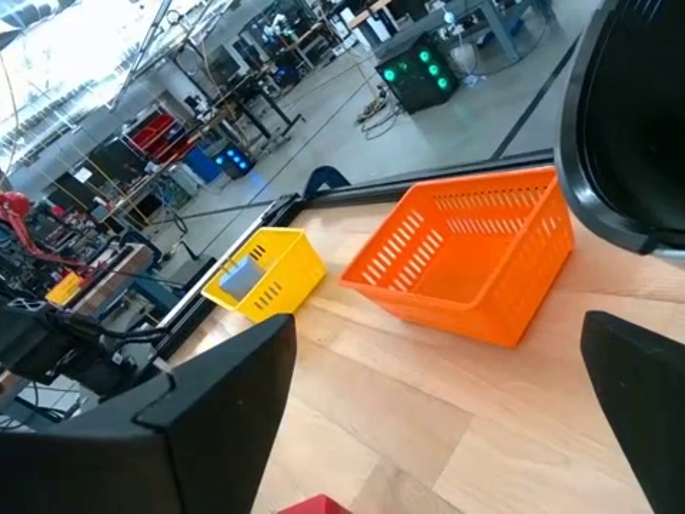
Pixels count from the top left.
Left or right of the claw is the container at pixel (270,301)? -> I'm going with left.
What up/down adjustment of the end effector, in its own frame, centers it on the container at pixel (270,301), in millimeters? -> The TCP, moving up or down in gripper coordinates to center on the container at pixel (270,301), needs to go 157 millimeters down.
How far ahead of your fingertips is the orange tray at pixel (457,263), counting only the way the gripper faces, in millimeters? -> Estimated 251 millimeters.
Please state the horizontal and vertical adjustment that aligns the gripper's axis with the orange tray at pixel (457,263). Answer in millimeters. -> Go 34 millimeters to the right and 82 millimeters down.
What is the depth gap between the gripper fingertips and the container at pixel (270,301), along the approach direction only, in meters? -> Approx. 0.332 meters.
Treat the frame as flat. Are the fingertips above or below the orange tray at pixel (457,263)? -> The fingertips appear below the orange tray at pixel (457,263) in the frame.
